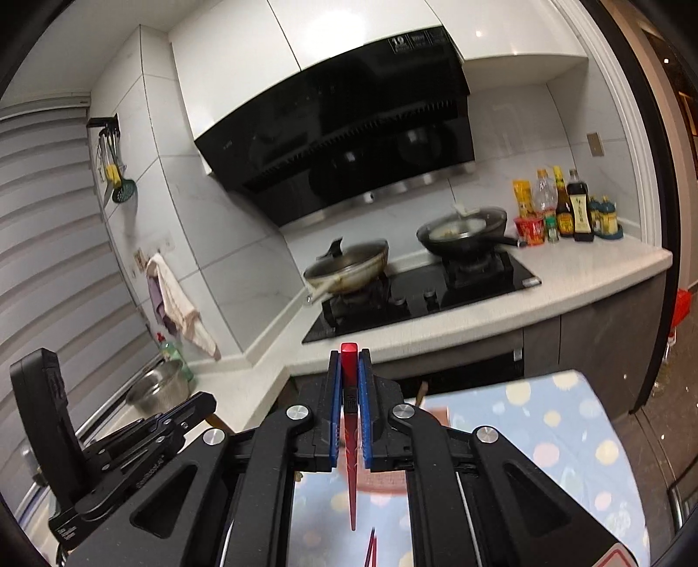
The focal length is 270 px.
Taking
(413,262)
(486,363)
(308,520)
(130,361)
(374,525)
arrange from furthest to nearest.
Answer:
1. (413,262)
2. (130,361)
3. (486,363)
4. (308,520)
5. (374,525)

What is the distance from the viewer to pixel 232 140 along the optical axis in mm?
731

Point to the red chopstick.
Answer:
(350, 419)

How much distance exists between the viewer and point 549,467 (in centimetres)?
26.0

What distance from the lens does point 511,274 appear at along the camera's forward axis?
0.723 metres

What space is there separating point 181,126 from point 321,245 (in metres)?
0.817

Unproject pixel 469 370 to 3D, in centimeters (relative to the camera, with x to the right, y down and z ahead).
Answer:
(32.4, 21.0, 66.7)

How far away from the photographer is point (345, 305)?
0.967m

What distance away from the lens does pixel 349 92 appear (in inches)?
24.58

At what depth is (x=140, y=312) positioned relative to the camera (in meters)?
0.874

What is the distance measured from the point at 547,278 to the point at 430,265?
50.6 centimetres

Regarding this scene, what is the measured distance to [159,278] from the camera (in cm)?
71.8

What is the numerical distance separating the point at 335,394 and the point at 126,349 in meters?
1.118

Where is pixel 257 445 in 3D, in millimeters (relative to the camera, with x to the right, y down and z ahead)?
(-24, 39, 59)

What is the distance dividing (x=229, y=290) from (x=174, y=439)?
2.520ft

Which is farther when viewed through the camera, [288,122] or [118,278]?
[118,278]

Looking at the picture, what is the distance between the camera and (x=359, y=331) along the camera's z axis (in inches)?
31.55

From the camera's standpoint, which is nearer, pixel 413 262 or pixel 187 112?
pixel 187 112
